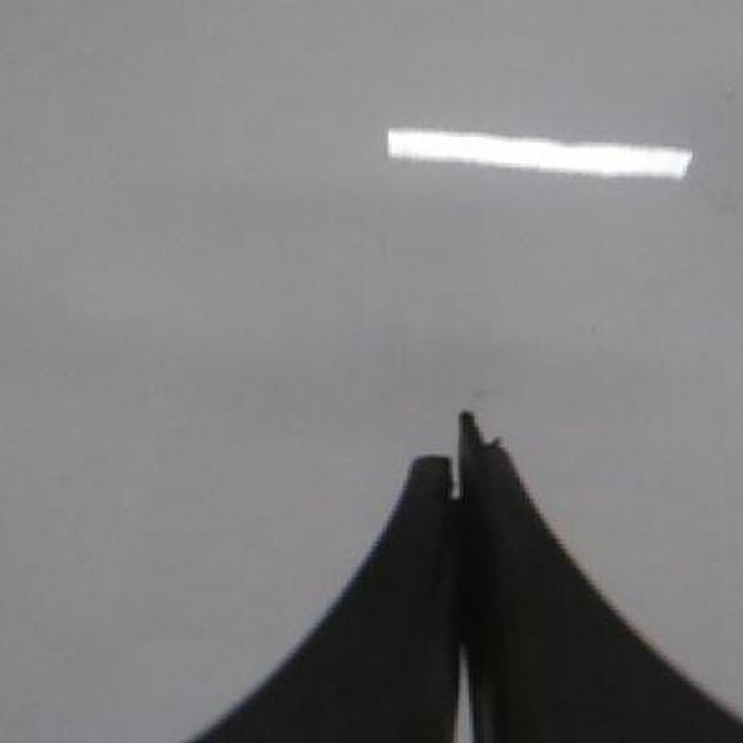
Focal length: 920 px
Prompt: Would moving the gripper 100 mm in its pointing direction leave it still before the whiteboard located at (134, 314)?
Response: yes

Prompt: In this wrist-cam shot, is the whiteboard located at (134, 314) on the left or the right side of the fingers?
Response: left

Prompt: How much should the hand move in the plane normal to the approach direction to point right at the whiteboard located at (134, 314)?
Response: left by 139 mm, down by 85 mm

